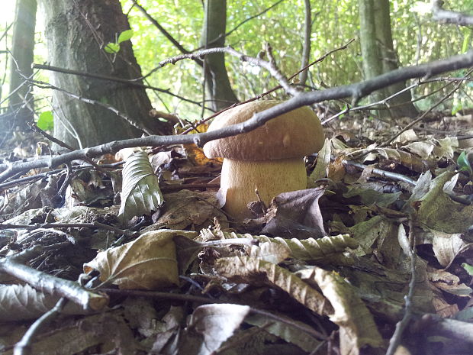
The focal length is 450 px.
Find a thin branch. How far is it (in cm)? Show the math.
Pixel: (115, 79)
Opposite edges: (33, 64), (211, 110)
Span in the image = √((211 − 33)² + (110 − 64)²) = 184 px
Physical span ≈ 19.2 cm
Depth = focal length × physical span / span in the image = 450 × 19.2 / 184 = 47.0 cm
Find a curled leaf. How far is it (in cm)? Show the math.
Pixel: (271, 279)
Opposite edges: (220, 258), (333, 310)
Span in the image = √((333 − 220)² + (310 − 258)²) = 124 px
Physical span ≈ 5.7 cm
Depth = focal length × physical span / span in the image = 450 × 5.7 / 124 = 20.7 cm
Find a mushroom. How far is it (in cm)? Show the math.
Pixel: (263, 154)
Opposite edges: (219, 192), (313, 113)
Span in the image = √((313 − 219)² + (192 − 113)²) = 123 px
Physical span ≈ 8.0 cm
Depth = focal length × physical span / span in the image = 450 × 8.0 / 123 = 29.3 cm
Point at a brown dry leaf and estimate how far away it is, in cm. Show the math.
Pixel: (294, 244)
Opposite edges: (201, 235), (355, 247)
Span in the image = √((355 − 201)² + (247 − 235)²) = 154 px
Physical span ≈ 8.1 cm
Depth = focal length × physical span / span in the image = 450 × 8.1 / 154 = 23.7 cm
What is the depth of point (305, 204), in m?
0.280
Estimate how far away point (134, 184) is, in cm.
30.0
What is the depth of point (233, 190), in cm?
30.6
